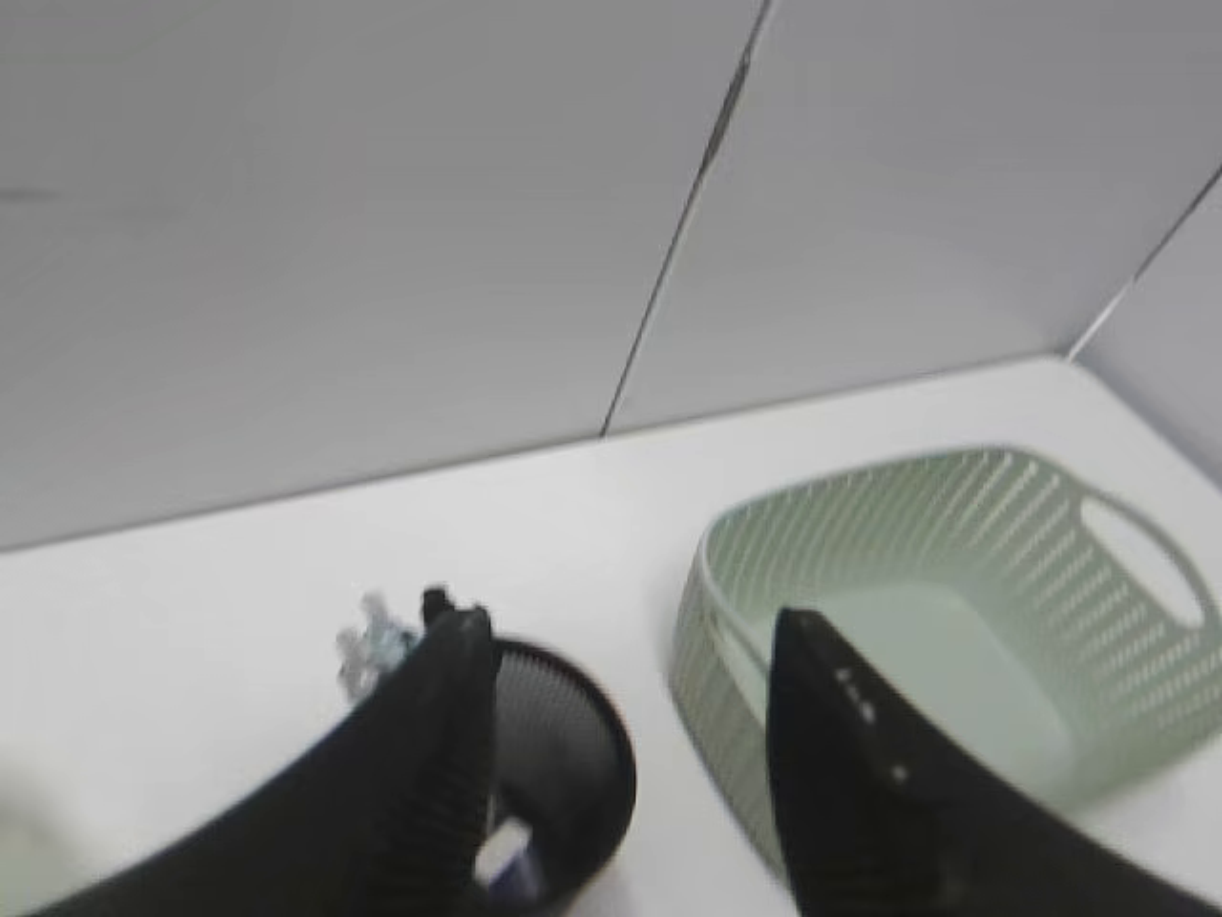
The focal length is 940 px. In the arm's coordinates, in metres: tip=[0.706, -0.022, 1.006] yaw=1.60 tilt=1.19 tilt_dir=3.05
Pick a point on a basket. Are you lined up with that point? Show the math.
Basket: pixel (965, 568)
Spot straight below the gripper: below the image
Gap right in the image ≈ 0.247 m
Gap up in the image ≈ 0.231 m
Image right, in the arm's axes = (cos(yaw), sin(yaw)) = (cos(1.60), sin(1.60)) = (-0.029, 1.000)
Image up, in the arm's axes = (-sin(yaw), cos(yaw)) = (-1.000, -0.029)
Move = gap right * image right + gap up * image up = 0.247 * (-0.029, 1.000) + 0.231 * (-1.000, -0.029) = (-0.238, 0.240) m
New position = tip + move = (0.706, -0.022) + (-0.238, 0.240) = (0.468, 0.218) m
Length of the move = sqrt((-0.238)^2 + 0.240^2) = 0.338 m
Lined up (within 0.02 m)? 0.338 >= 0.02, so no
